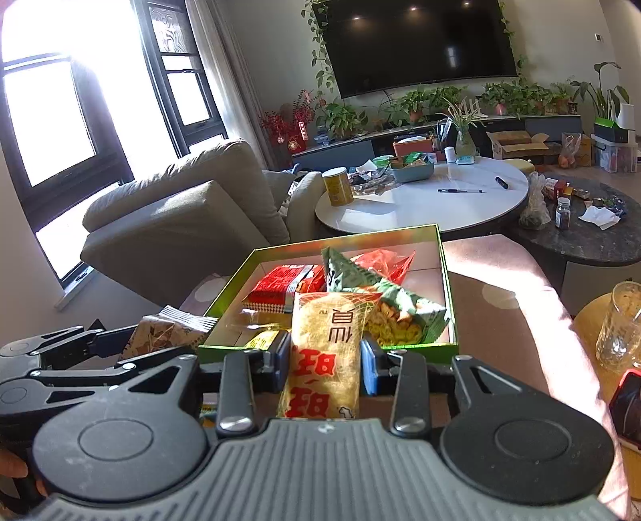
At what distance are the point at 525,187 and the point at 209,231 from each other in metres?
0.895

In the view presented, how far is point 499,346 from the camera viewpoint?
0.839ft

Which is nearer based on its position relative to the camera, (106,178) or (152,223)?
(152,223)

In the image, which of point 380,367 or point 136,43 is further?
point 136,43

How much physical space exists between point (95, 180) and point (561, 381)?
1.646 meters

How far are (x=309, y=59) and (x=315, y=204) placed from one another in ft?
5.978

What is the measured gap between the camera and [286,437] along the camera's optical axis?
0.172 ft

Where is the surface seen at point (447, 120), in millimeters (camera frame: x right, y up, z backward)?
(534, 627, -1090)

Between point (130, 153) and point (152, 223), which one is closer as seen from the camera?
point (152, 223)

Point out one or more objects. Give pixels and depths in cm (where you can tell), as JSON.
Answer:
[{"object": "green bag", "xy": [385, 297], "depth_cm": 24.1}, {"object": "drinking glass", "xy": [619, 325]}, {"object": "yellow rice-cracker pack", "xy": [327, 349], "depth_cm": 12.9}, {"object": "red packet", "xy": [287, 283], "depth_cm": 34.4}, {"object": "phone", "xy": [629, 405]}]

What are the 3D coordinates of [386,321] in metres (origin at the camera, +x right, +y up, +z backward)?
(0.050, -0.043, -0.230)

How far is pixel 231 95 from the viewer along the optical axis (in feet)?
6.559

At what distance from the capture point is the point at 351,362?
12.5cm

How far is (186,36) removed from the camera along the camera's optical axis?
67.15 inches

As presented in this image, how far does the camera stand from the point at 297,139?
2344 millimetres

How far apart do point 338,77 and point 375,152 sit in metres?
0.725

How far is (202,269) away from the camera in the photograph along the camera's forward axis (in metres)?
0.723

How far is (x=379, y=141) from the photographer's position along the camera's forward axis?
2.220 metres
